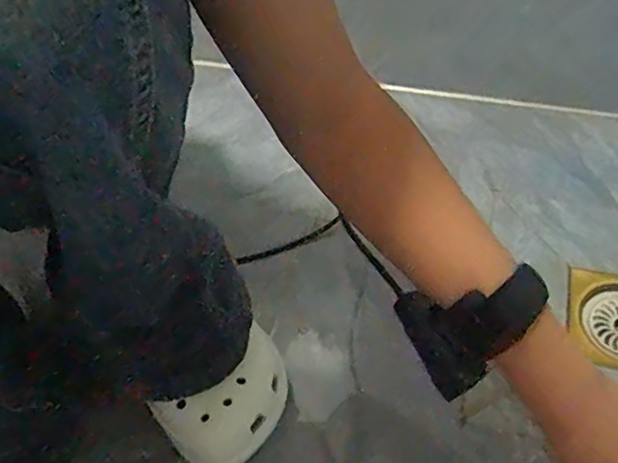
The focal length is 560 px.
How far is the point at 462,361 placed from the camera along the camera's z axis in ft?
1.111

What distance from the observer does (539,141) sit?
0.627m

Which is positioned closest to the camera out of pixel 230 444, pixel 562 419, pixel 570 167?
pixel 562 419

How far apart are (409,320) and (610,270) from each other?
0.956 ft

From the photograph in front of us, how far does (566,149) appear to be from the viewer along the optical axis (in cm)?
61.6

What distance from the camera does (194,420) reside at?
1.349ft

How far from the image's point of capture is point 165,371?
1.244 ft

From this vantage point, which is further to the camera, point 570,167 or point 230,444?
point 570,167

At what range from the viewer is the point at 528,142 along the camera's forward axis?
0.629m

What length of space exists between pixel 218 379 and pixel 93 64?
267 mm

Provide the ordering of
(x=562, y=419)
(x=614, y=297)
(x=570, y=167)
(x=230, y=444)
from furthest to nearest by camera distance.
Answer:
1. (x=570, y=167)
2. (x=614, y=297)
3. (x=230, y=444)
4. (x=562, y=419)

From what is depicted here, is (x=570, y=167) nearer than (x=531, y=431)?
No

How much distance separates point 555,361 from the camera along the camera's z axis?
0.295 m

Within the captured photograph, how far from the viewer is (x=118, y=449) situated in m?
0.443

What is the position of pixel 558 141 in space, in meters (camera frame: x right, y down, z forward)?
(0.282, -0.101, 0.625)

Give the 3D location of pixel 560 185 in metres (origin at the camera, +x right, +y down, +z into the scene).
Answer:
(0.269, -0.049, 0.592)

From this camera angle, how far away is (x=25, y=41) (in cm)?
19.5

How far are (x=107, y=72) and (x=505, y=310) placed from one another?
220mm

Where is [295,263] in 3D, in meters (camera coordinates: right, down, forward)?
(-0.012, 0.032, 0.559)

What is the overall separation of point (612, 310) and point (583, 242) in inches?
2.96

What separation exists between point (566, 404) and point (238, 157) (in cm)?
45.3

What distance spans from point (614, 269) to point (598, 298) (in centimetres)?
3.8
